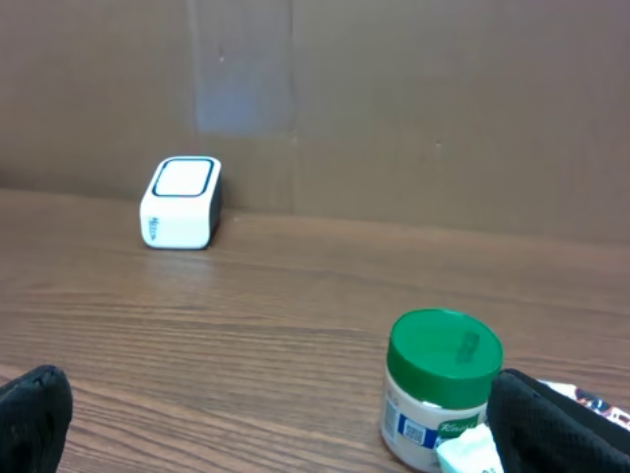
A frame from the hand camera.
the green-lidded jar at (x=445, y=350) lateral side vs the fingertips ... right
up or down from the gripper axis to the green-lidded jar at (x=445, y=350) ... down
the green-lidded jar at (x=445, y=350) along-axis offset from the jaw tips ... 13 cm
